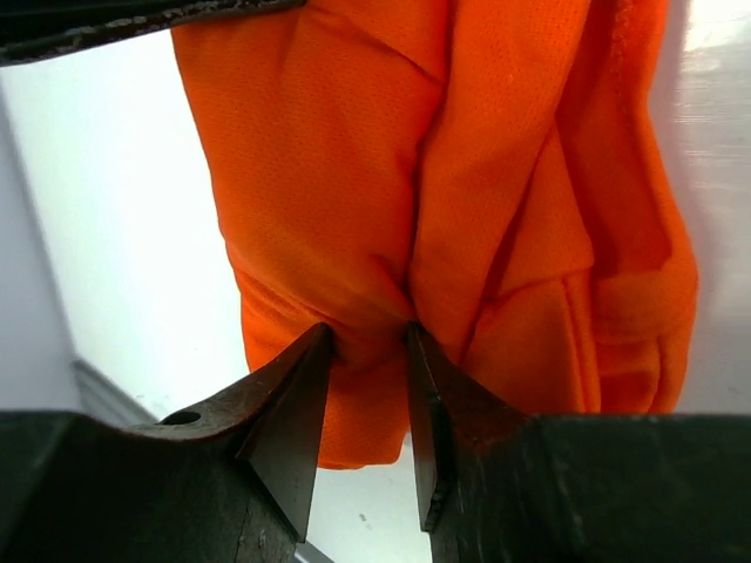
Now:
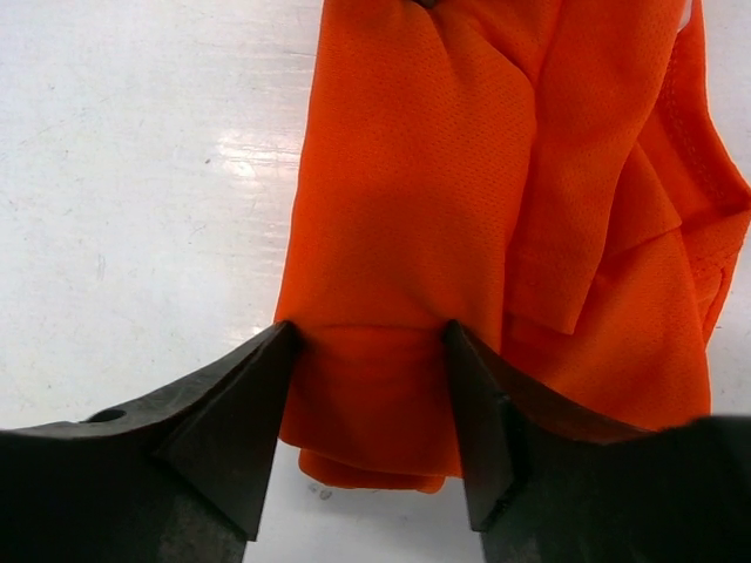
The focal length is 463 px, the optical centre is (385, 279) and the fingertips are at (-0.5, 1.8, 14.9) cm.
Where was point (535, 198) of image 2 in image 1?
[417, 211]
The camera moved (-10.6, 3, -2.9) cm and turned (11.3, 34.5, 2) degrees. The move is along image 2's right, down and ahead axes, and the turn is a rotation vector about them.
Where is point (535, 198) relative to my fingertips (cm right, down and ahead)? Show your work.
In image 1: (417, 211)
Lens distortion: small
Corrected for the turn = (417, 211) rotated by (-11.3, -34.5, -2) degrees = (111, 307)
Shift in x = 111 - 535 = -424 px
Pixels from centre = 111 - 385 = -274 px
Depth = (focal length * move right - pixels from centre * move ahead) / shift = (463 * (-10.6) - (-274) * (-2.9)) / (-424) = (-4907.8 - 794.6) / (-424) = -5702.4 / (-424) = 13.4 cm
Right of the camera = (x - centre x) * depth / focal length = (535 - 385) * 13.4 / 463 = 4.3 cm
Down from the camera = (y - centre y) * depth / focal length = (198 - 279) * 13.4 / 463 = -2.3 cm
From the fingertips = (right, down, depth) - fingertips = (4.3, -2.3, 13.4) - (-0.5, 1.8, 14.9) = (4.8, -4.1, -1.5) cm
If I closed now, would that point be between the fingertips? no
